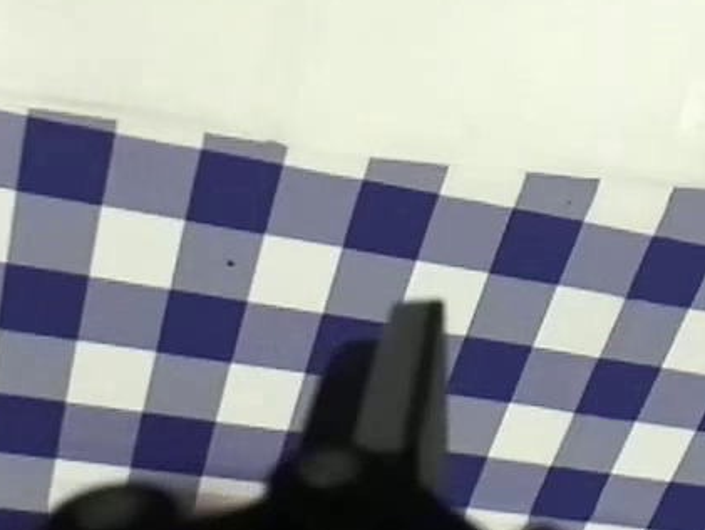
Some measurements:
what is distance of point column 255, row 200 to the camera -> Depth: 64.6 cm.
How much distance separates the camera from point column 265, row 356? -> 70.6 cm from the camera.
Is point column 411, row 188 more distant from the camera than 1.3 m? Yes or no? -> No.
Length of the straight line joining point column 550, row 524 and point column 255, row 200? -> Roughly 30.6 cm.
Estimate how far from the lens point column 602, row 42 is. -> It's about 59.6 cm away.
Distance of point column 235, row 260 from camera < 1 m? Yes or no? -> Yes.
